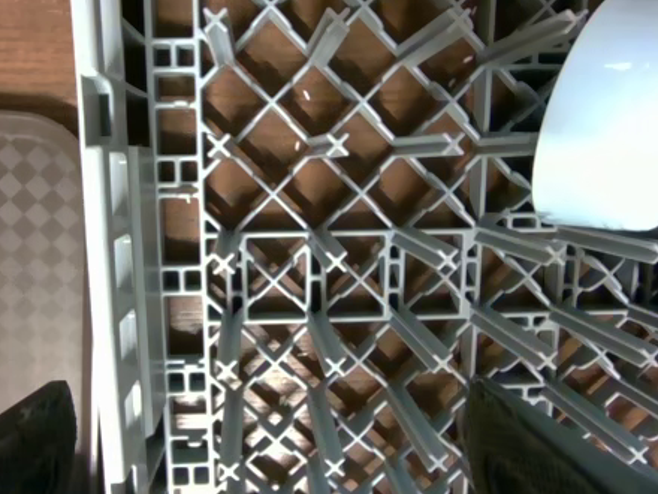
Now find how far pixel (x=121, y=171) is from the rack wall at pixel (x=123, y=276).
5.2 cm
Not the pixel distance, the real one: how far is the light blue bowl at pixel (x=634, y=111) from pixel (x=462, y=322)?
16.1 cm
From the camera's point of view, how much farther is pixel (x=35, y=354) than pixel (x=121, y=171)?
6.8 cm
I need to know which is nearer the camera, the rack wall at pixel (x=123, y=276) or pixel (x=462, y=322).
the rack wall at pixel (x=123, y=276)
